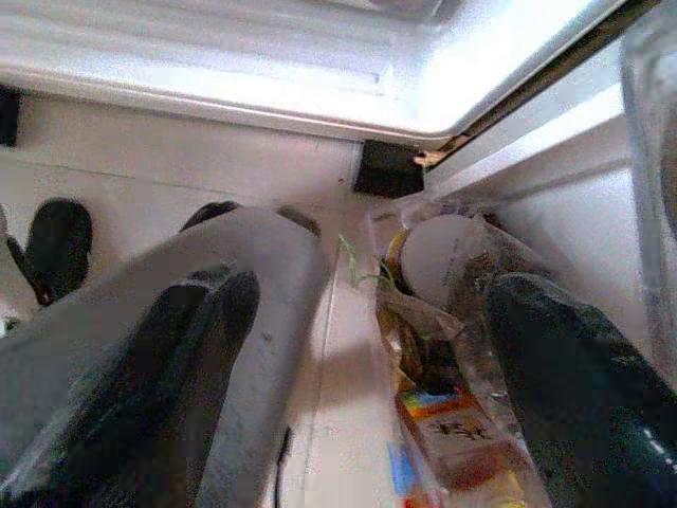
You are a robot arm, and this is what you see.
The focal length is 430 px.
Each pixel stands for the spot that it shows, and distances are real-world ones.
Q: Report the point-to-point distance between the spot at (204, 323) and the spot at (98, 258). Roughly is fine. Reply in plain English.
A: Straight-line distance, the spot at (204, 323) to the spot at (98, 258): 61 cm.
Q: Tell me the distance from the camera to the spot at (204, 323). Roughly is fine. Reply in plain English.
A: In this image, the depth of the spot at (204, 323) is roughly 7 cm.
Q: Where along the depth axis is the spot at (212, 139), counting from the camera? Roughly is fine. Reply in plain English.
A: Along the camera's viewing axis, the spot at (212, 139) is 59 cm out.
Q: delta depth the spot at (94, 196) vs the spot at (154, 384)? Roughly is fine. Reply in plain English.
A: Along the optical axis, the spot at (94, 196) is offset behind the spot at (154, 384) by 53 cm.
Q: Say whether the spot at (544, 460) sits closer to the lens than the spot at (98, 258) does. Write 1 for yes and 0 for no.
A: 1
Q: Give me the depth of the spot at (381, 443). Roughly is fine. Reply in plain English.
A: The depth of the spot at (381, 443) is 64 cm.
